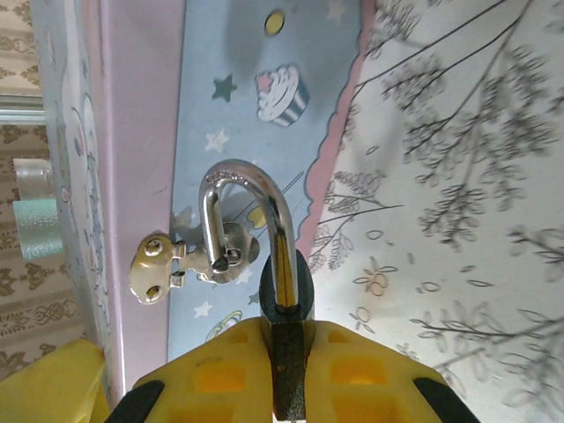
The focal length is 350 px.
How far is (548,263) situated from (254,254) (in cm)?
8.3

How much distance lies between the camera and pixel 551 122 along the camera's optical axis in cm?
7.2

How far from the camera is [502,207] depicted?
0.269 ft

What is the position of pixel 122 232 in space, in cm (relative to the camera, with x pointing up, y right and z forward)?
(-0.6, -4.3, 9.0)

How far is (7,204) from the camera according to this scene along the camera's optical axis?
2.000 feet

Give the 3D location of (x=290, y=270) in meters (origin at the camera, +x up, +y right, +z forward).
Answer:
(-0.014, 0.001, 0.079)

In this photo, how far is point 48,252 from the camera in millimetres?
438

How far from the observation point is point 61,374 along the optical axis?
0.125 m

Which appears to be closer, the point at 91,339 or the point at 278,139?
the point at 278,139

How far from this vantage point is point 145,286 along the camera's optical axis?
4.01 inches

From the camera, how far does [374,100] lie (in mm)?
106

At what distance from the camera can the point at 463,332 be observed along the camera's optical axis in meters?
0.094

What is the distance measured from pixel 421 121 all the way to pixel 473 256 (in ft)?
0.128

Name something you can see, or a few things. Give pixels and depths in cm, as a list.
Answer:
- metal hasp (152, 270): 10.1 cm
- padlock (290, 295): 8.0 cm
- pale blue tin (239, 79): 8.6 cm
- silvery shackle (251, 181): 7.5 cm

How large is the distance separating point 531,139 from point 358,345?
6.0 cm

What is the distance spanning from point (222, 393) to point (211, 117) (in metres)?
0.063

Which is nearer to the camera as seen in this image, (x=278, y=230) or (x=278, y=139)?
(x=278, y=230)

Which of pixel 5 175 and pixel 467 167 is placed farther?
pixel 5 175
